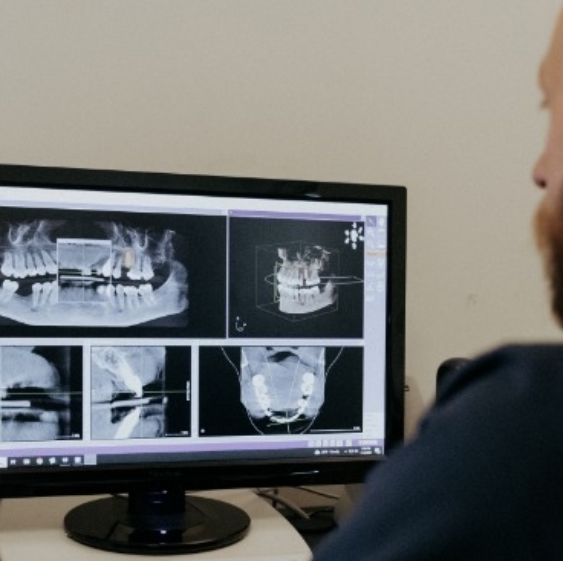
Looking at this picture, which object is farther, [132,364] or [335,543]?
[132,364]

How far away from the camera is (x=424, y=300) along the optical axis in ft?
5.43

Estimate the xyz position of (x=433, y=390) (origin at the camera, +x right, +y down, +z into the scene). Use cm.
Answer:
(24, 17, 166)

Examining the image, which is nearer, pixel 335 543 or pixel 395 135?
pixel 335 543

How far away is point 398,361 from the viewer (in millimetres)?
1375

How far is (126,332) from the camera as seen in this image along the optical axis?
1273mm

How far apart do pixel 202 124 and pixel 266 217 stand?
10.6 inches

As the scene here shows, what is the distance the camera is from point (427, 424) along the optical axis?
583 mm

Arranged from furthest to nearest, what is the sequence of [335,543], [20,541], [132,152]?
[132,152] → [20,541] → [335,543]

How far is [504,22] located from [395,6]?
185 millimetres

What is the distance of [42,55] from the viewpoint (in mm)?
1461

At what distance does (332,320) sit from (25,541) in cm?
46

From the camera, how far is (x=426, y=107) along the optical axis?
1642mm

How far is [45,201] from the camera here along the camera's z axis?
1.25m

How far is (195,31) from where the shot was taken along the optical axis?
1.52 metres

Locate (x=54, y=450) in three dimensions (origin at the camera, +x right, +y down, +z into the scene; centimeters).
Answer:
(-27, 20, 125)

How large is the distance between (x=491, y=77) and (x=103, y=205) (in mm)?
709

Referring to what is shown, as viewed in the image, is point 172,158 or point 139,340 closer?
point 139,340

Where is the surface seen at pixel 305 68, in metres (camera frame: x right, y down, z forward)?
(0.03, -0.31, 1.58)

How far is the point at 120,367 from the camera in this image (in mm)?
1271

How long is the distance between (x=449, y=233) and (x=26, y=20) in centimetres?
69

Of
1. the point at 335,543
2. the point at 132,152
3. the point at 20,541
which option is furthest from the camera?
the point at 132,152

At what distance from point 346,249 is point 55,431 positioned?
1.39ft
